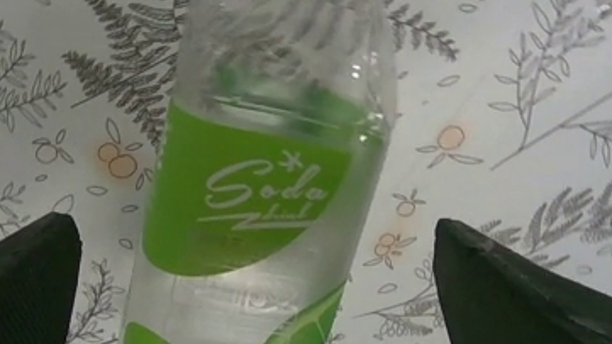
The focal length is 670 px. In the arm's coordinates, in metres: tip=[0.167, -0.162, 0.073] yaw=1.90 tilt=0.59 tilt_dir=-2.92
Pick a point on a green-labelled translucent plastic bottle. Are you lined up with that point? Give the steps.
Green-labelled translucent plastic bottle: at (255, 195)
Spot straight below the gripper: (251, 215)
Gap right in the picture ≈ 0.001 m
Gap up in the picture ≈ 0.005 m
Picture right, in the arm's axes = (cos(yaw), sin(yaw)) = (cos(1.90), sin(1.90)) = (-0.323, 0.946)
Picture up, in the arm's axes = (-sin(yaw), cos(yaw)) = (-0.946, -0.323)
Move = gap right * picture right + gap up * picture up = 0.001 * (-0.323, 0.946) + 0.005 * (-0.946, -0.323) = (-0.005, -0.001) m
New position = tip + move = (0.167, -0.162) + (-0.005, -0.001) = (0.162, -0.163) m
Length of the move = sqrt((-0.005)^2 + (-0.001)^2) = 0.005 m
Lined up (within 0.02 m)? 0.005 < 0.02, so yes
